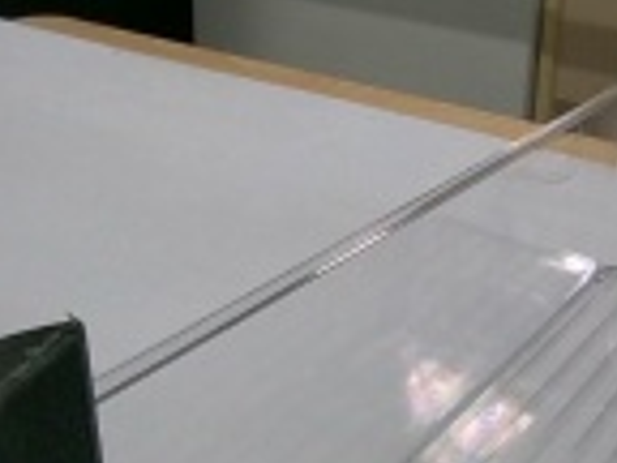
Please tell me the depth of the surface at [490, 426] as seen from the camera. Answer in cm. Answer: 25.3 centimetres
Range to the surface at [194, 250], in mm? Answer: 361 millimetres
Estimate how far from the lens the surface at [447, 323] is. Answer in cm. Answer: 24.5 centimetres
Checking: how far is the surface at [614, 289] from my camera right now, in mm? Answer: 325 millimetres
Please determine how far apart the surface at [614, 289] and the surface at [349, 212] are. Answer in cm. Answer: 12.0 centimetres
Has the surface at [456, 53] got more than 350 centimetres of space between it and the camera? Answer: No
